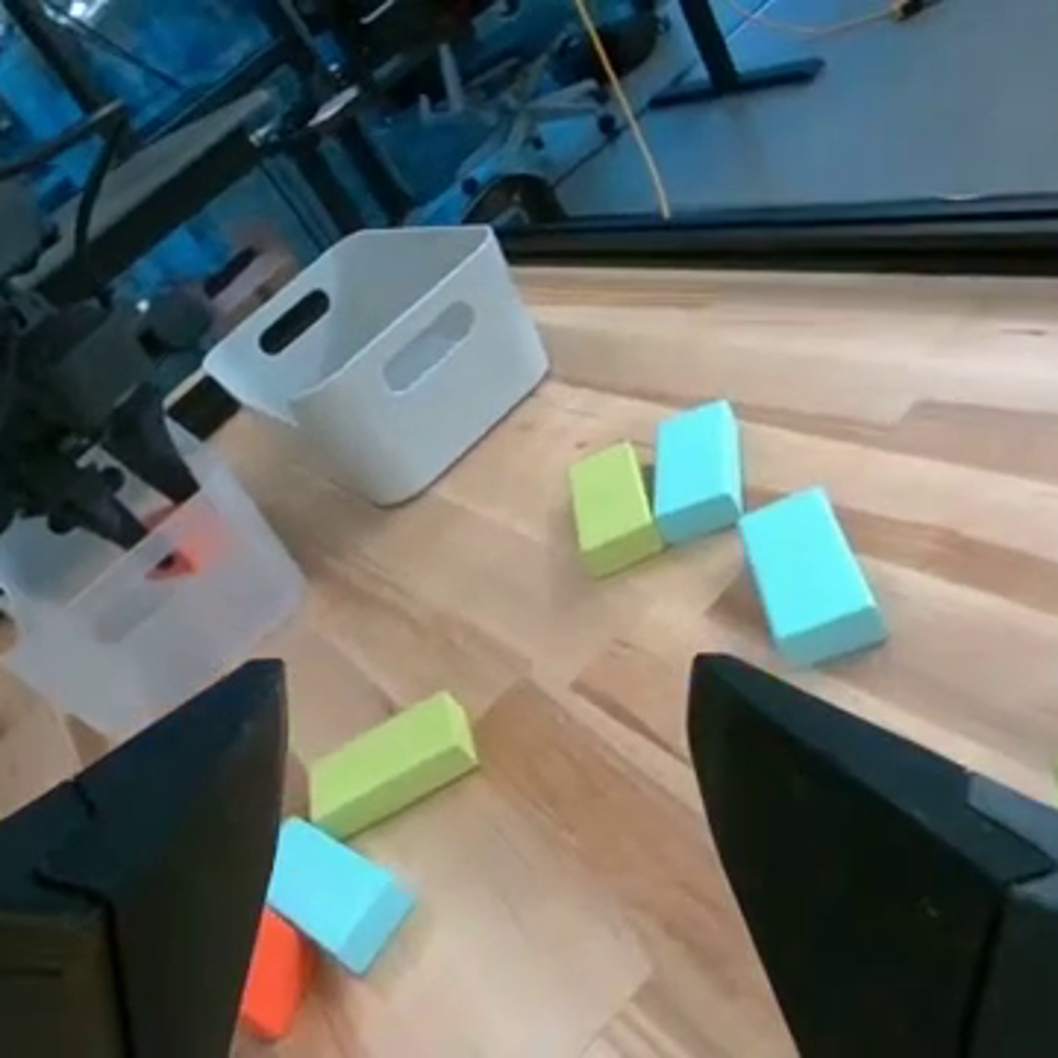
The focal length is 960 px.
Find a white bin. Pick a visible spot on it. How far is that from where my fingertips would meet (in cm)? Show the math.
Where the fingertips would meet: pixel (502, 694), depth ≈ 10.9 cm
White bin: pixel (377, 348), depth ≈ 45.5 cm
Forward = object depth − fingertip depth = 45.5 − 10.9 = 34.6 cm
Right of the fingertips ≈ -2.6 cm
Down from the fingertips ≈ -10.6 cm
Distance = √(forward² + right² + down²) = √(34.6² + (-2.6)² + (-10.6)²) = 36.3 cm
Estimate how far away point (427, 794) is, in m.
0.336
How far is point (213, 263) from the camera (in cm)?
341.4
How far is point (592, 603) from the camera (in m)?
0.361
